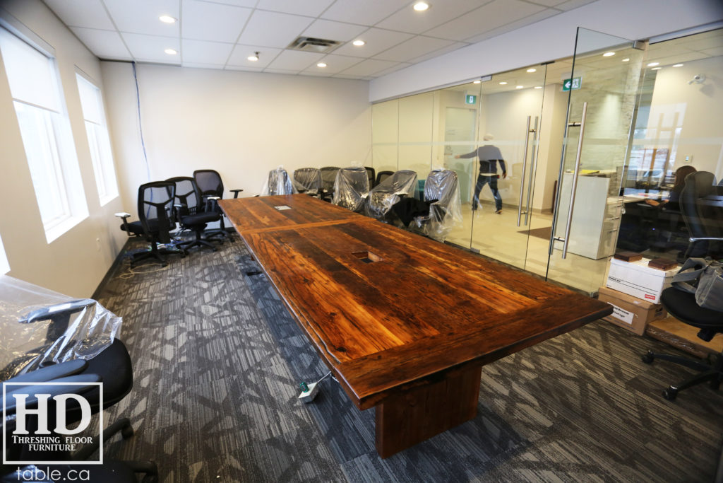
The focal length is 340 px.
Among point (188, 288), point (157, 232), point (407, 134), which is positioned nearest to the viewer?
point (188, 288)

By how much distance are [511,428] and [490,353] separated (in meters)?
0.93

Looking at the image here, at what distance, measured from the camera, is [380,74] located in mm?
5957

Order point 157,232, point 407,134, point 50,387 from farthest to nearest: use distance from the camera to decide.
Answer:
point 407,134
point 157,232
point 50,387

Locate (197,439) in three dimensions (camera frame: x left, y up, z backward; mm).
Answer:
(825, -993, -1721)

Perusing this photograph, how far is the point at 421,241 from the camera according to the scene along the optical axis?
238cm

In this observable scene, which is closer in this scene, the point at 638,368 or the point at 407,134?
the point at 638,368

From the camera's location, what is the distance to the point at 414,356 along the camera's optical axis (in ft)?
3.63

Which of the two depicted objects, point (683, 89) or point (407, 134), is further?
point (407, 134)

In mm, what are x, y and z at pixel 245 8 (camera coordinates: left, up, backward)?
(1022, 2050, -3014)

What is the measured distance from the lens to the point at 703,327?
6.19 feet

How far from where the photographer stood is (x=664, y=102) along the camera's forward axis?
2.71 m

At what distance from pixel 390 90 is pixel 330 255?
4.72 meters

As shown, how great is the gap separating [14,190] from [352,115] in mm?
5304

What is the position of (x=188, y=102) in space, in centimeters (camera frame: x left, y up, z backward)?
(270, 216, -533)

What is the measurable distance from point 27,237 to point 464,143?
14.2 ft

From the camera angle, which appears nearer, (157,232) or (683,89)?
(683,89)

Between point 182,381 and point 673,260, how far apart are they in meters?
4.00

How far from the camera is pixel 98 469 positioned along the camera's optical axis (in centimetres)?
122

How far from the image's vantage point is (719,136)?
2426mm

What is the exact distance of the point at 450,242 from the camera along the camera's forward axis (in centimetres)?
496

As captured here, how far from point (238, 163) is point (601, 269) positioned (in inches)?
210

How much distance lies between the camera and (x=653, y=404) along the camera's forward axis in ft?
6.23
